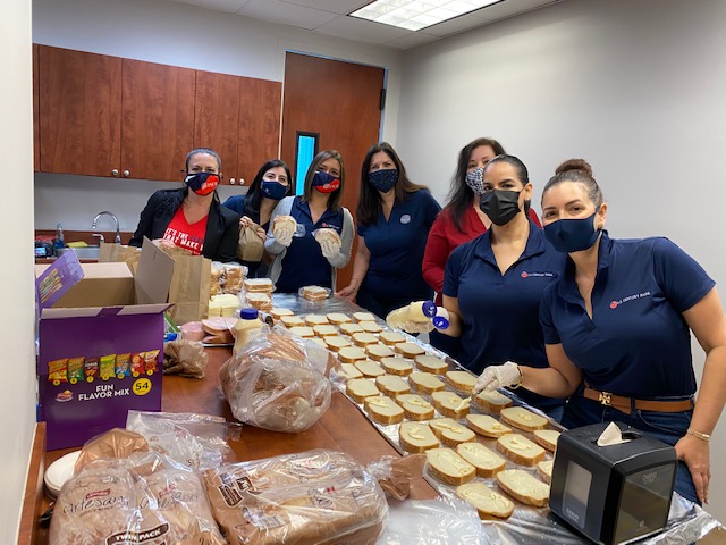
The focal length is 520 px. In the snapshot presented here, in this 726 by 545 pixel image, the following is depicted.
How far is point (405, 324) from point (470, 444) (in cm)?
97

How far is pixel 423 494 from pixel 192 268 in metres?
1.19

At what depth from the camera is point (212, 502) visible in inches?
32.1

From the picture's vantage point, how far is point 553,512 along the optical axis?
3.61 feet

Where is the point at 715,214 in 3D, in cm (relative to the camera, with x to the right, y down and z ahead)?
(191, -32, 283)

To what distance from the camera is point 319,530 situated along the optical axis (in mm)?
794

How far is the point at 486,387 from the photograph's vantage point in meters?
1.61

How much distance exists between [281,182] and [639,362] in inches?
93.3

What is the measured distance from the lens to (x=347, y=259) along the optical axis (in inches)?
125

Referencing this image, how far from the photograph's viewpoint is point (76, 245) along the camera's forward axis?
4.02m

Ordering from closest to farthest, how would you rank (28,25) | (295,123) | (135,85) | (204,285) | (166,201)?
(28,25)
(204,285)
(166,201)
(135,85)
(295,123)

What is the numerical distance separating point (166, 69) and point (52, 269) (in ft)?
10.8

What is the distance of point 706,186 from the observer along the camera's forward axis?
2865 millimetres

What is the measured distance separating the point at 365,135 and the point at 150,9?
2.23m

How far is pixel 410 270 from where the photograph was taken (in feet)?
10.8

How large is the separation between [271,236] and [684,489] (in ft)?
7.51

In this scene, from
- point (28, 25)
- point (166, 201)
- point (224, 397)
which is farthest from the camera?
point (166, 201)

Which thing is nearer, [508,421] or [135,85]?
[508,421]

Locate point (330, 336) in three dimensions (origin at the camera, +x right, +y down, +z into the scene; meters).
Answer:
(-0.13, 0.26, 2.14)

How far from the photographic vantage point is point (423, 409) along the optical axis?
150 cm

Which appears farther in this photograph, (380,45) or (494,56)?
(380,45)

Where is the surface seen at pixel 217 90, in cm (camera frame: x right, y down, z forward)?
(-118, -147, 422)

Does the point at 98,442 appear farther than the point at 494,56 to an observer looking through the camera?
No
